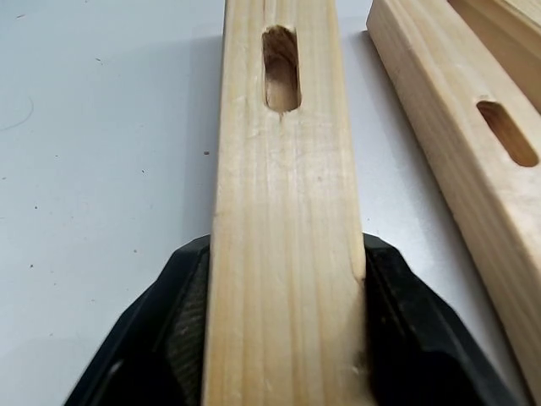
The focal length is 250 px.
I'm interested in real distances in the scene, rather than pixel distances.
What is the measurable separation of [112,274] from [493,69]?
0.529 ft

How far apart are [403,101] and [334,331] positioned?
108mm

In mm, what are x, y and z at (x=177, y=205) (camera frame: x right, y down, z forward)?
(-38, -5, 95)

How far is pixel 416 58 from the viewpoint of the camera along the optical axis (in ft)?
0.35

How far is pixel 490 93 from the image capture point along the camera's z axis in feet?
0.31

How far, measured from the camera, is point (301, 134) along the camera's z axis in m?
0.08

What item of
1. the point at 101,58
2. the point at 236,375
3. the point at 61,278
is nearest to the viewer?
the point at 236,375

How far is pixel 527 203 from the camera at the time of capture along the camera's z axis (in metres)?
0.07

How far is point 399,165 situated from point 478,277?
50 mm

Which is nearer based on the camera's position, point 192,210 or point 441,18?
point 192,210

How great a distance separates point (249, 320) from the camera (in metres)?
0.06

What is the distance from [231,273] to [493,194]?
0.08 metres

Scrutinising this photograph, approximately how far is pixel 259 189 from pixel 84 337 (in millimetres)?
68

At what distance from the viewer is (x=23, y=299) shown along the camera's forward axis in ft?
0.27

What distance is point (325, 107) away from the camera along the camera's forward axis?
85 millimetres

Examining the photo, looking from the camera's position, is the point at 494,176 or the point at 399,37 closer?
the point at 494,176

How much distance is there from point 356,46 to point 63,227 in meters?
0.16

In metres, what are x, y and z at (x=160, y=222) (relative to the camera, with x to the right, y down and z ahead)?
(-0.043, 0.001, 0.092)

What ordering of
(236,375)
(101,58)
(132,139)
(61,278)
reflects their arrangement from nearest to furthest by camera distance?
(236,375), (61,278), (132,139), (101,58)

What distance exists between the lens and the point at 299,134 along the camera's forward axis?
81mm

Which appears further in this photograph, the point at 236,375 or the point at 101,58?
the point at 101,58

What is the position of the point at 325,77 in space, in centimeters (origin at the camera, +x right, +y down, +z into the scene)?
(1.6, -5.0, 9.0)

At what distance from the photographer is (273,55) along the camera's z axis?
0.336 feet
